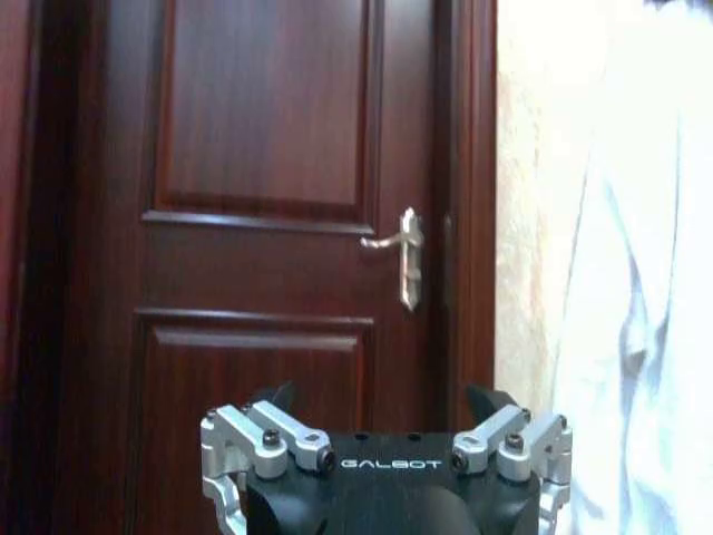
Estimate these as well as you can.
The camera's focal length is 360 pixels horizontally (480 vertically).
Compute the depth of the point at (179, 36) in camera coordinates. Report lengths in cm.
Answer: 68.8 cm
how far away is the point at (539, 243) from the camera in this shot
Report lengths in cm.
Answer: 64.9 cm
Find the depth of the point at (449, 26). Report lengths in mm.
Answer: 690 mm
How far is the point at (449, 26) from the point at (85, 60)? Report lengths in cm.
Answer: 67.0 cm
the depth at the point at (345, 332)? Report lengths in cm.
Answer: 70.3 cm
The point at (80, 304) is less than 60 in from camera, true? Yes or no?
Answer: yes
